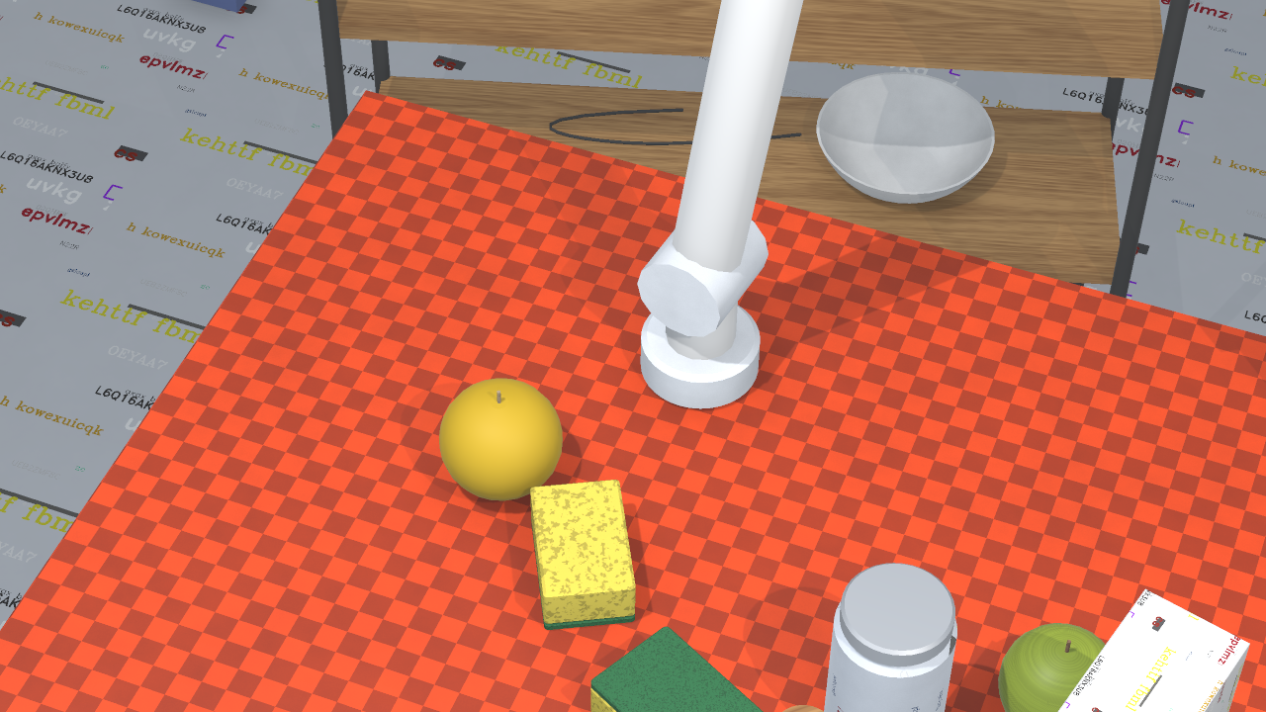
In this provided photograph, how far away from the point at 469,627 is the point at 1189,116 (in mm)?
1834

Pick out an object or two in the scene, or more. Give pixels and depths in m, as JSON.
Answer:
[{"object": "jar", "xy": [892, 643], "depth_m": 1.501}]

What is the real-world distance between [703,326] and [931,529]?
0.663 feet

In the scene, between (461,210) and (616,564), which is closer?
(616,564)

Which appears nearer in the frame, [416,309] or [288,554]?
[288,554]

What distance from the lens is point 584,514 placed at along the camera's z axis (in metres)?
1.686

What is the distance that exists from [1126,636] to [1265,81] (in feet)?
6.707

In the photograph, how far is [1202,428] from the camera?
70.42 inches

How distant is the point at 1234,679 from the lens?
1.399 m

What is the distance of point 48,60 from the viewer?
3.307 m

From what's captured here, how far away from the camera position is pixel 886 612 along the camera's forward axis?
59.65 inches

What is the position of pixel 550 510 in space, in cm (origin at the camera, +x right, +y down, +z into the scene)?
(-5.4, 10.0, 168.8)

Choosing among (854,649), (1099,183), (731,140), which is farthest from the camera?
(1099,183)

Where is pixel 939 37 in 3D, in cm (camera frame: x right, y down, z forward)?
(29.1, -30.3, 247.4)

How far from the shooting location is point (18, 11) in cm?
337.1

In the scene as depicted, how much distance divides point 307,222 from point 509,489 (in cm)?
32.4

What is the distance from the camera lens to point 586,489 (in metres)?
1.700

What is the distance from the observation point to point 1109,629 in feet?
5.494
